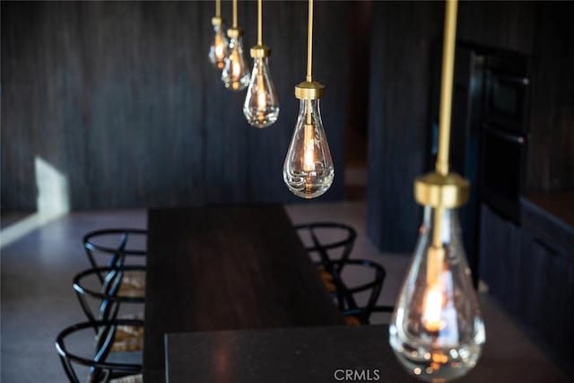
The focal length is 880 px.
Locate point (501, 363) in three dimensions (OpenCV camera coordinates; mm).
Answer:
(1260, 1010, 5148)

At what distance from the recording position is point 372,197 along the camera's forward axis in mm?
7461

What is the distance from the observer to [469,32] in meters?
6.66

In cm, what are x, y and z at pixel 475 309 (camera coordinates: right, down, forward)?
(26, 16, 122)

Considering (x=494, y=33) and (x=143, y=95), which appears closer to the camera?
(x=494, y=33)

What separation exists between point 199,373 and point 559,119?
3.75m

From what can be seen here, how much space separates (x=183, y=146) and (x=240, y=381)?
229 inches

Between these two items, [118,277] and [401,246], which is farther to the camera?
[401,246]

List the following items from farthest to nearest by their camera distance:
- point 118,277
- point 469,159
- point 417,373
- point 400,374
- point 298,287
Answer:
point 469,159, point 118,277, point 298,287, point 400,374, point 417,373

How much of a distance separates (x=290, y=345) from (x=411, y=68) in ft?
13.8

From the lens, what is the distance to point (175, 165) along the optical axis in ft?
27.9

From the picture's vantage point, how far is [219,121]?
8453 millimetres

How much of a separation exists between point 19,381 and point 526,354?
3.01 metres

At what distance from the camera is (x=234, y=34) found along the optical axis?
10.8ft

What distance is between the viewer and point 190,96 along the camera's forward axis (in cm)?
838

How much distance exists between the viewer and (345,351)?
121 inches

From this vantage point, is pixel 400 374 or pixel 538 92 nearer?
pixel 400 374

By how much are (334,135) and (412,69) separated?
178cm

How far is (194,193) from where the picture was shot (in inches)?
338

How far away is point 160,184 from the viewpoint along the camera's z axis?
8.52m

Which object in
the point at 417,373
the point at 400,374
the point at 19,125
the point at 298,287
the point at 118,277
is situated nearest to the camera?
the point at 417,373

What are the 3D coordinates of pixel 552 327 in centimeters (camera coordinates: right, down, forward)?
(157, 81, 519)

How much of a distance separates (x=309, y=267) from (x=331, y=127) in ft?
14.2
